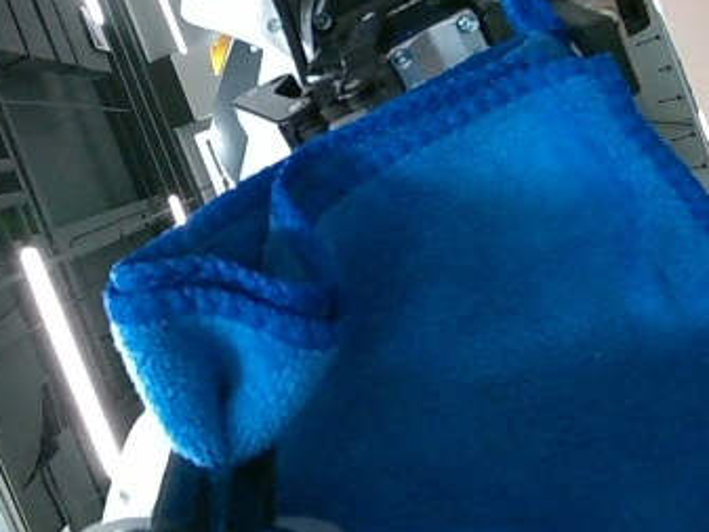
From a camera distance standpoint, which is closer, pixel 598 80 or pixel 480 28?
pixel 598 80

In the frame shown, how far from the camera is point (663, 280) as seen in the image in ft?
0.566

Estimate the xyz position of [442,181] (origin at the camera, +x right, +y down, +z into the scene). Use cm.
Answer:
(1.8, -1.8, 17.3)

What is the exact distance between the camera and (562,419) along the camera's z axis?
165 millimetres

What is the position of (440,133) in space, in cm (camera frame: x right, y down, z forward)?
(1.8, -2.8, 17.3)

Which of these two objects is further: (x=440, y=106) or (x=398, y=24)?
(x=398, y=24)

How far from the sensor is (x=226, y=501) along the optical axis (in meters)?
0.138

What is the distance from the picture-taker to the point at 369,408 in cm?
16.3

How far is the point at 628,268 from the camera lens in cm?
17.3

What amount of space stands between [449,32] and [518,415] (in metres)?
0.140

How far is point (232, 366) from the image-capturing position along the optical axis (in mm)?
146

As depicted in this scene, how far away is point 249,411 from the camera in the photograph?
0.147 m

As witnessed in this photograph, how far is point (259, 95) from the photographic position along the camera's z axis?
29.3 centimetres

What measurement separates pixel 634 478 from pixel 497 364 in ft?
0.104

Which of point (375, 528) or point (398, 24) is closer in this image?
point (375, 528)

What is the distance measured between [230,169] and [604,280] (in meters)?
0.181

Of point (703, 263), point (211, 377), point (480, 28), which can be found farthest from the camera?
point (480, 28)

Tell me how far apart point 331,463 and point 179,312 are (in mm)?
43

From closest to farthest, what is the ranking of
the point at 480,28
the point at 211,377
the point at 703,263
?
the point at 211,377, the point at 703,263, the point at 480,28

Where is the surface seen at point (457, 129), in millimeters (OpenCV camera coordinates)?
(21, -29, 173)

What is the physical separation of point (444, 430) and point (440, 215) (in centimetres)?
4.3

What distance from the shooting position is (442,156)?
17.3 centimetres
